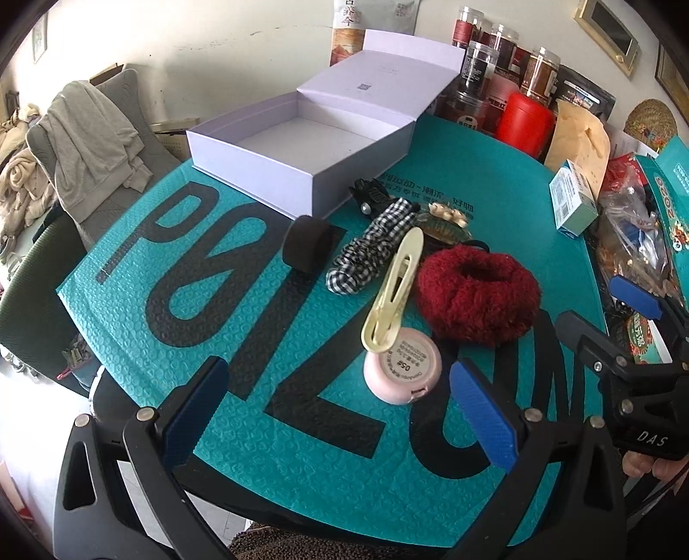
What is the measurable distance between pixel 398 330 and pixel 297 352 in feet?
0.26

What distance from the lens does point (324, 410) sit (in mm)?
175

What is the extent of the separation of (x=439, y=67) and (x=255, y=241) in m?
0.56

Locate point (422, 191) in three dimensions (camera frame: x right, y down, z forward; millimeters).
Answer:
(117, -119, 342)

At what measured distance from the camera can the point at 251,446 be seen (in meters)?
0.15

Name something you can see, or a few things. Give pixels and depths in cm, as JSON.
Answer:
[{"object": "pink round compact", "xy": [403, 371], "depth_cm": 17.2}, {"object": "red fluffy scrunchie", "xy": [478, 297], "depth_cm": 18.8}, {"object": "teal mat", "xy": [302, 452], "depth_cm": 15.4}, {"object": "open white box", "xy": [302, 147], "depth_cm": 39.9}, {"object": "black clip", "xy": [370, 194], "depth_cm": 28.6}, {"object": "red canister", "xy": [523, 125], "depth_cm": 37.4}]

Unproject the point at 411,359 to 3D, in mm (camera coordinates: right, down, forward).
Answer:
(51, 58, 177)

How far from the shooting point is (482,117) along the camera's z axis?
421 mm

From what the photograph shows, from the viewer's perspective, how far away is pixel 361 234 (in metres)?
0.28

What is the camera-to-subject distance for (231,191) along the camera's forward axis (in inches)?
12.69

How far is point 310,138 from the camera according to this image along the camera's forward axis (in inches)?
16.58

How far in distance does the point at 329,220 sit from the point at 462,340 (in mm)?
188

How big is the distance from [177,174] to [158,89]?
2.925 ft

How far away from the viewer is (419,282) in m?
0.21

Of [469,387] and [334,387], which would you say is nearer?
[469,387]

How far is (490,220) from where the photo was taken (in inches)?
12.50
